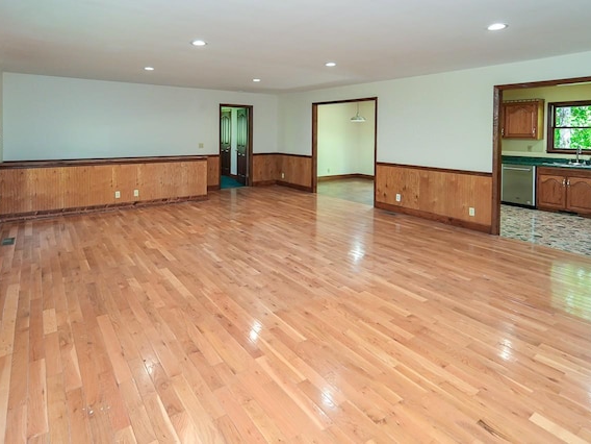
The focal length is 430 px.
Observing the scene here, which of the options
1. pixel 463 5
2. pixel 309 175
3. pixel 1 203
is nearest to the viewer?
pixel 463 5

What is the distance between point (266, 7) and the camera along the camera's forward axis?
333cm

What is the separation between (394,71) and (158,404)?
5810 mm

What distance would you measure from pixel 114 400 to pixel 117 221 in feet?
15.9

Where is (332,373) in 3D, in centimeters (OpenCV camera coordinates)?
(21, 86, 244)

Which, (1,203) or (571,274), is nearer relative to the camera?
(571,274)

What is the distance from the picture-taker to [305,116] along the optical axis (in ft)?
32.5

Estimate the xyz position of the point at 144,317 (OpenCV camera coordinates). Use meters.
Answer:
(-1.12, 0.71, 3.15)

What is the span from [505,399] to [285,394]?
113 cm

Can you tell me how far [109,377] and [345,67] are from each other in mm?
5176

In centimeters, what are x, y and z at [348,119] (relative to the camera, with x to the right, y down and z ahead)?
(154, -301, 1258)

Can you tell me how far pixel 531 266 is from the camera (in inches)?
178

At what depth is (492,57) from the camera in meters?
5.32

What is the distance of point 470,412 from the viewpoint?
2109 mm

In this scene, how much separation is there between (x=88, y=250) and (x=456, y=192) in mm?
5150

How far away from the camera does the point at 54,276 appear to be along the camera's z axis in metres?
4.03

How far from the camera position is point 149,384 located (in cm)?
230

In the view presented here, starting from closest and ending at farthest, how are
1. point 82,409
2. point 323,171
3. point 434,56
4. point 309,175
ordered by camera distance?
point 82,409
point 434,56
point 309,175
point 323,171

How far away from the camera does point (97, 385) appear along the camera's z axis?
228cm

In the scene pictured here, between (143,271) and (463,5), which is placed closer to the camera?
(463,5)

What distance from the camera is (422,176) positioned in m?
7.04

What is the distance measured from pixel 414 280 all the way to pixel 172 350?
2.35 m
